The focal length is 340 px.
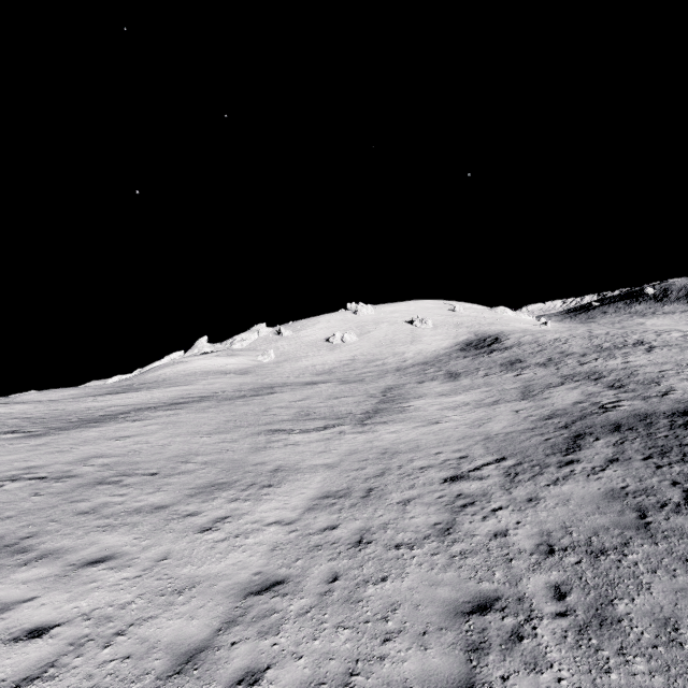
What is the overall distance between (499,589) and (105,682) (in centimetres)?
651

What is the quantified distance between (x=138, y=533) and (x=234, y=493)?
289 centimetres

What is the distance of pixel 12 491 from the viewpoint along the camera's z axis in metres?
11.8

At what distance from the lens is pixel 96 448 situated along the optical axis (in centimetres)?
1653

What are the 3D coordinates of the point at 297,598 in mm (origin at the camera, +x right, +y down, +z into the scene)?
(-894, 4859, 6574)

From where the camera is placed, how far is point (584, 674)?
459 centimetres

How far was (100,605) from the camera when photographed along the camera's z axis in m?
6.64

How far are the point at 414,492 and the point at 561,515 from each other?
3.85 metres

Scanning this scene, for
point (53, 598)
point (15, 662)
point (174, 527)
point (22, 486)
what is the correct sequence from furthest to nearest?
point (22, 486) > point (174, 527) > point (53, 598) > point (15, 662)

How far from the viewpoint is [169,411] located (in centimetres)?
2575

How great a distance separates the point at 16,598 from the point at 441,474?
434 inches

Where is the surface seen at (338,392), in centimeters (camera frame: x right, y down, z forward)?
(-55, 458, 3222)

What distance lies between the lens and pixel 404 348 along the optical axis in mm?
76000

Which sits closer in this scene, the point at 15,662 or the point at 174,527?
the point at 15,662

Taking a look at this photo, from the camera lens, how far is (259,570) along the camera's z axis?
7.54 metres

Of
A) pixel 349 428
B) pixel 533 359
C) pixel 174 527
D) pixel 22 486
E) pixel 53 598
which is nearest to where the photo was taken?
pixel 53 598

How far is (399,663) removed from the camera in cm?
503

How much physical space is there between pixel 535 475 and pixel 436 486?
10.2ft

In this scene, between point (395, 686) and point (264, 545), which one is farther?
point (264, 545)

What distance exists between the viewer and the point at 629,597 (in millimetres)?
5727

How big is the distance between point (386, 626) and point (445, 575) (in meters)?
1.69

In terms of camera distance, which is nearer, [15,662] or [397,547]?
[15,662]

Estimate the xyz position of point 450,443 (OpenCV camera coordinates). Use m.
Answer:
(4.66, 4.33, 14.98)
